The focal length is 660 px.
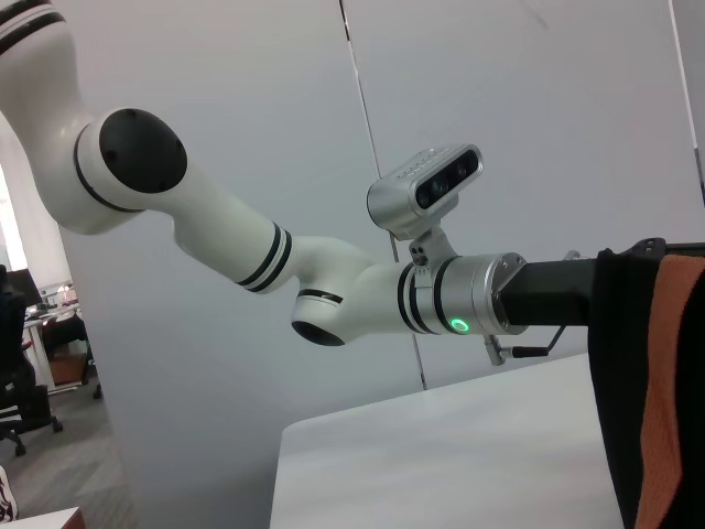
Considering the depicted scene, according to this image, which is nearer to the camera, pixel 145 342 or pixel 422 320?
pixel 422 320

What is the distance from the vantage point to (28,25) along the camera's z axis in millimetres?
407

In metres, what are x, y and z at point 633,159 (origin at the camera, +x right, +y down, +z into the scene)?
(0.351, -0.138, 0.864)

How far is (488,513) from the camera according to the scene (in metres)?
0.50

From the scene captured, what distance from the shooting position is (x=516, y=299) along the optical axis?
17.45 inches

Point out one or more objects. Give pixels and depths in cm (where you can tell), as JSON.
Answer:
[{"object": "black food bag", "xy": [616, 386]}, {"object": "desk", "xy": [441, 451], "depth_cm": 63.5}]

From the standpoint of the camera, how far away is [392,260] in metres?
0.85

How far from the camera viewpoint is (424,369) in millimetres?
864

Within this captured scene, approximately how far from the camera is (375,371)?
85.8cm

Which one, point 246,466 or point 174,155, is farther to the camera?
point 246,466

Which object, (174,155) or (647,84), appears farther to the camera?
(647,84)

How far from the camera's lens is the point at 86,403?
413.5cm

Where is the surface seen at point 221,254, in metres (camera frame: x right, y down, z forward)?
(-0.103, -0.009, 0.499)

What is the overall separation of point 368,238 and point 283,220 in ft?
0.36

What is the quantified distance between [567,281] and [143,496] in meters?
0.65

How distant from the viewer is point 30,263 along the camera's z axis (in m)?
4.58

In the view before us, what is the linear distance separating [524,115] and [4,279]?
3470 millimetres

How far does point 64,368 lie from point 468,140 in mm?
4414
